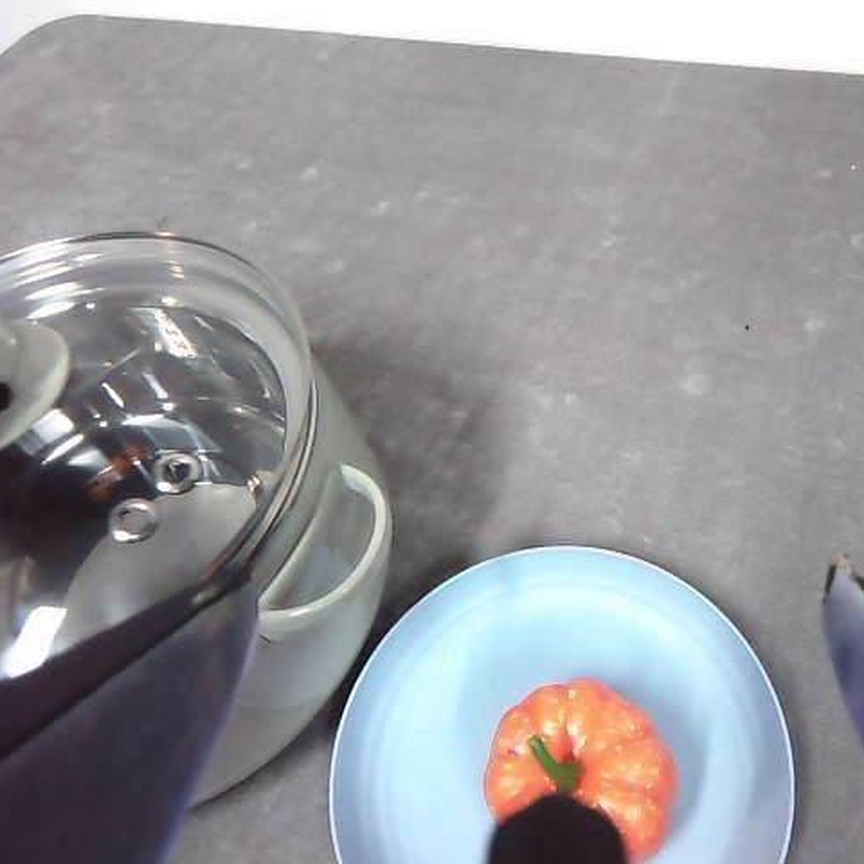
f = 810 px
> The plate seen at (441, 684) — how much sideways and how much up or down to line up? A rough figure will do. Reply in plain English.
5 centimetres to the left and 19 centimetres down, then it's aligned.
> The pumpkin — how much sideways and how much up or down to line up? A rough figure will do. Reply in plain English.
2 centimetres to the right and 16 centimetres down, then it's aligned.
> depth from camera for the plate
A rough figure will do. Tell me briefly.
About 39 centimetres.
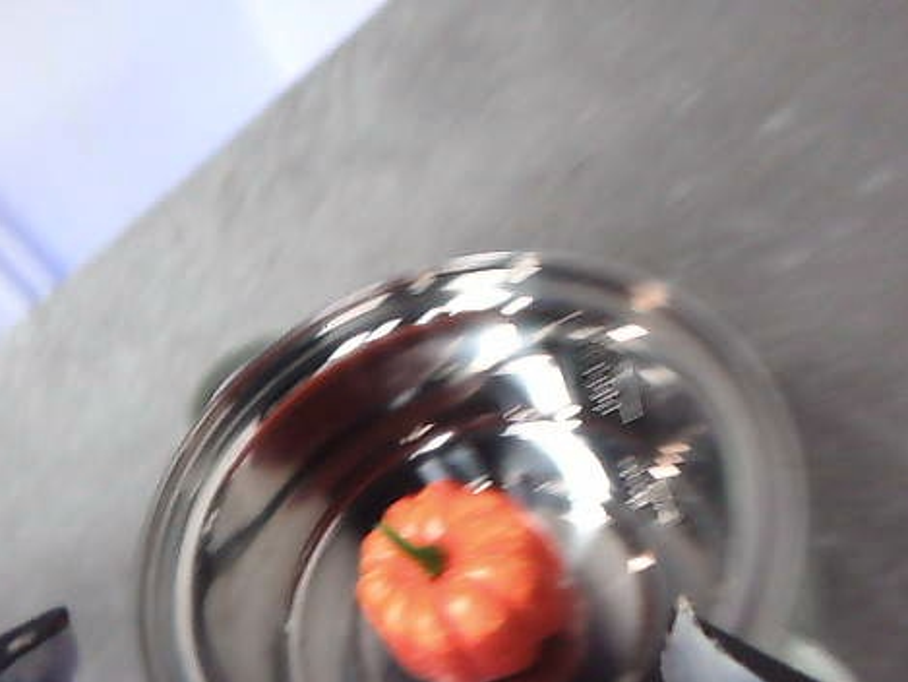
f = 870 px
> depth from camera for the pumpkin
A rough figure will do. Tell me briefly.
About 31 centimetres.
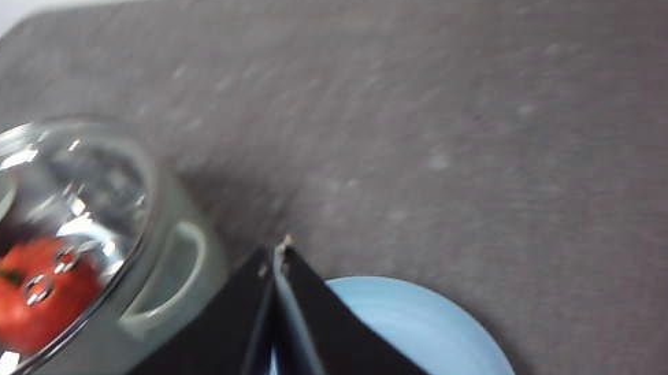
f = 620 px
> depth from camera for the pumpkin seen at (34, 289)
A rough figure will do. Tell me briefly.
About 41 centimetres.
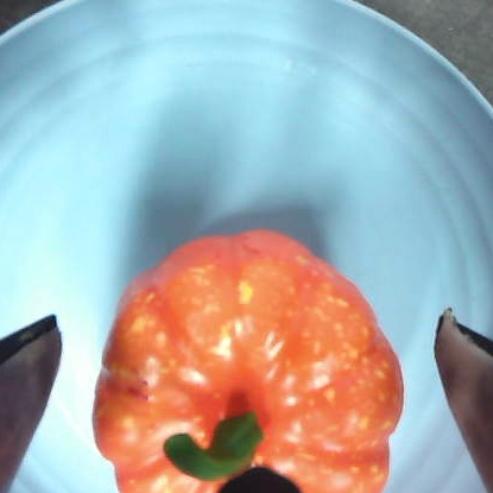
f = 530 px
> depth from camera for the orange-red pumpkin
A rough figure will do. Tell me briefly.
About 12 centimetres.
